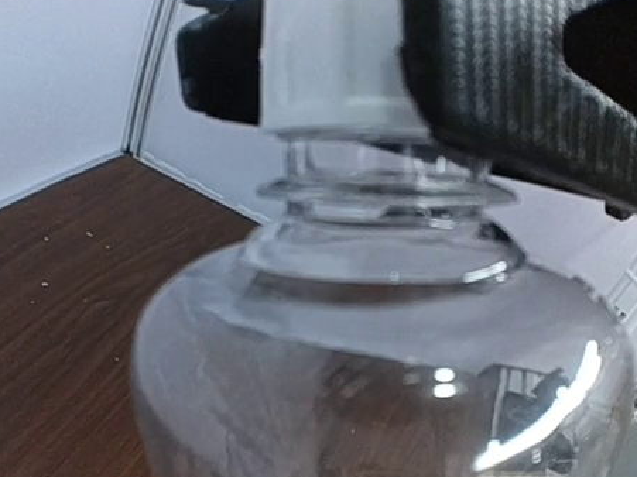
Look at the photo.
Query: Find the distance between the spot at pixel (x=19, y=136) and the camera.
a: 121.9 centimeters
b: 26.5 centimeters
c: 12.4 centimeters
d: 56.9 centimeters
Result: d
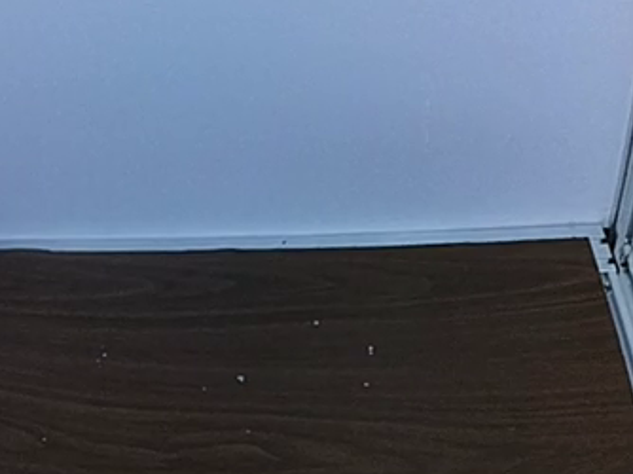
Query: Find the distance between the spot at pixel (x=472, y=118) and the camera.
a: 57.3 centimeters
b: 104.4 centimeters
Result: a
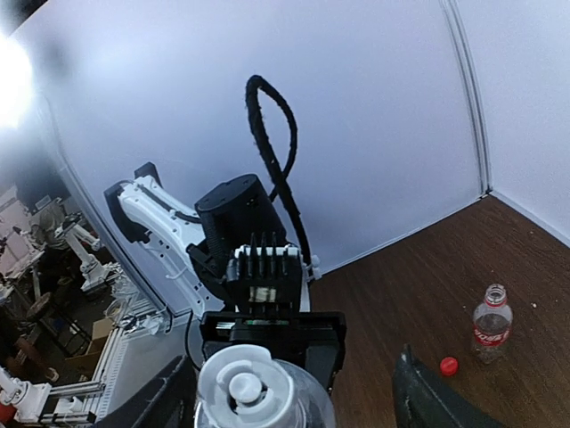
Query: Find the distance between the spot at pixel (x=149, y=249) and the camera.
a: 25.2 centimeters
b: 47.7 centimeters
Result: b
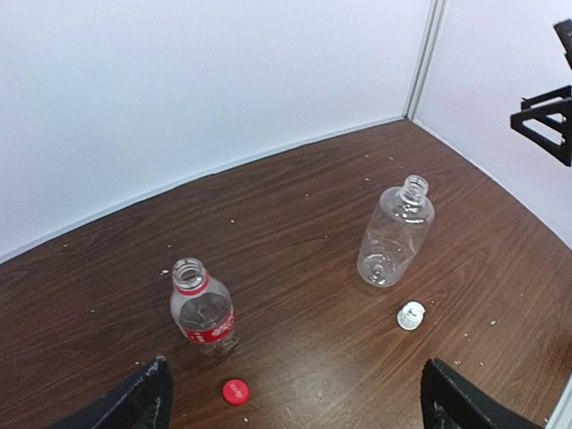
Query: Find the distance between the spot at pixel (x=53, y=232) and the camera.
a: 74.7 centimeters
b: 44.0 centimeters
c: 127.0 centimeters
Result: b
